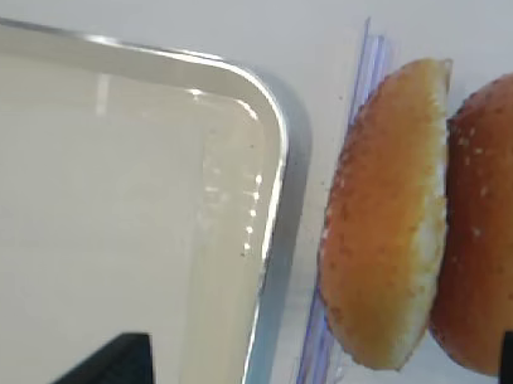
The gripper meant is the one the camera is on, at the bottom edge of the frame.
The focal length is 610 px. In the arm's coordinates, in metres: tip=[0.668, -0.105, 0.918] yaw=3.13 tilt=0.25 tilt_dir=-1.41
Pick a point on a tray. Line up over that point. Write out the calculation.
Tray: at (101, 189)
Going straight down, the gripper lands at: (331, 318)
Gap right in the image: about -0.094 m
Gap up in the image: about 0.031 m
Image right, in the arm's axes = (cos(yaw), sin(yaw)) = (cos(3.13), sin(3.13)) = (-1.000, 0.012)
Image up, in the arm's axes = (-sin(yaw), cos(yaw)) = (-0.012, -1.000)
Move = gap right * image right + gap up * image up = -0.094 * (-1.000, 0.012) + 0.031 * (-0.012, -1.000) = (0.094, -0.032) m
New position = tip + move = (0.668, -0.105) + (0.094, -0.032) = (0.762, -0.137) m
Length of the move = sqrt(0.094^2 + (-0.032)^2) = 0.099 m
Already lined up (within 0.02 m)? 0.099 >= 0.02, so no
